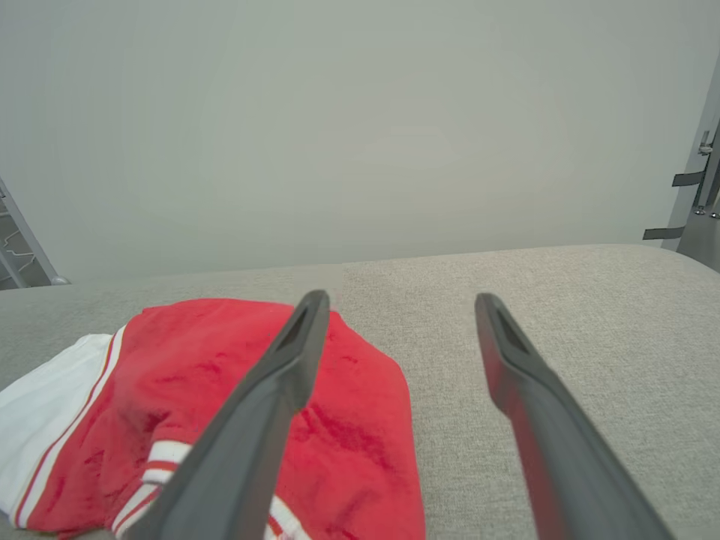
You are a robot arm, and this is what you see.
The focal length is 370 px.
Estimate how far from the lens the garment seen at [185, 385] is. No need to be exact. Roughly 18 centimeters.
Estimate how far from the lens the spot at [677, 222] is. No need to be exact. Roughly 53 centimeters.
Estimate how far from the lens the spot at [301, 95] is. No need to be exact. Roughly 51 centimeters.
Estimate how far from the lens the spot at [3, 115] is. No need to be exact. Roughly 59 centimeters.
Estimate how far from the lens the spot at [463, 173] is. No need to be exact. Roughly 53 centimeters.
